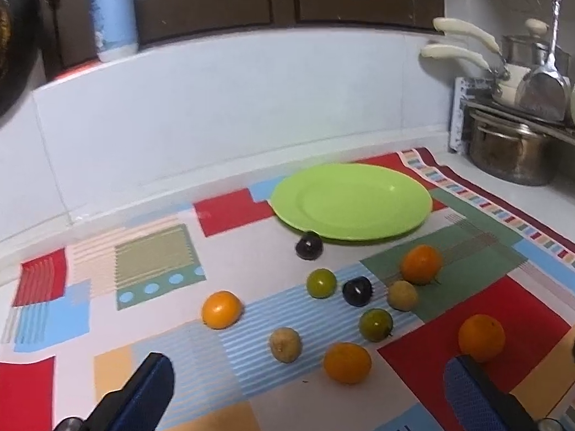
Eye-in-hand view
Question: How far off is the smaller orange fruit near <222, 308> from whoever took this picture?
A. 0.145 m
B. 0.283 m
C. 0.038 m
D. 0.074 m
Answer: B. 0.283 m

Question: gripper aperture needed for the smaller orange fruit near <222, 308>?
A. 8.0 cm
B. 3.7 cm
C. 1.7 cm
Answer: B. 3.7 cm

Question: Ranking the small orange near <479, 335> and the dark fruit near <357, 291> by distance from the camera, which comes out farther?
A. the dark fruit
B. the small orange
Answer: A. the dark fruit

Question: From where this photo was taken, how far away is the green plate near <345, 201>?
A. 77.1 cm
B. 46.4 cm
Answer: B. 46.4 cm

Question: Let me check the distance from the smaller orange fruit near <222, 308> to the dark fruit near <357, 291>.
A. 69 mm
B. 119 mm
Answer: B. 119 mm

